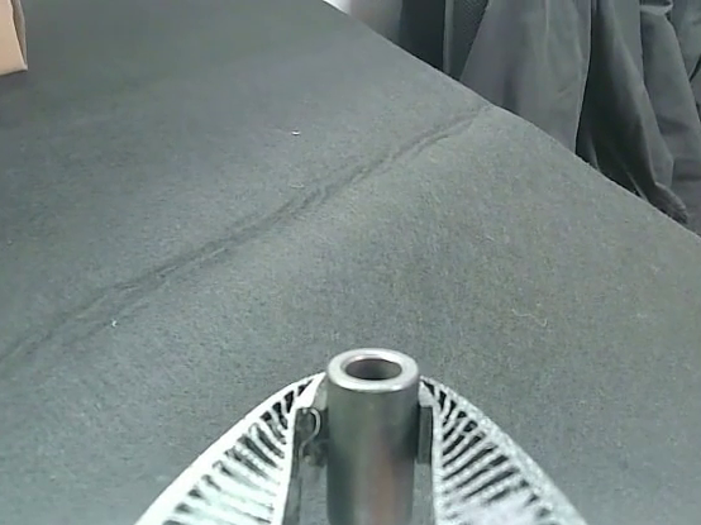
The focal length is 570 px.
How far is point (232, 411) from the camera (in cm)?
23.4
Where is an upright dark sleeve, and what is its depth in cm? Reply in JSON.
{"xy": [370, 443], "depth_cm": 12.0}
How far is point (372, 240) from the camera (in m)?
0.319
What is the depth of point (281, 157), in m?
0.350
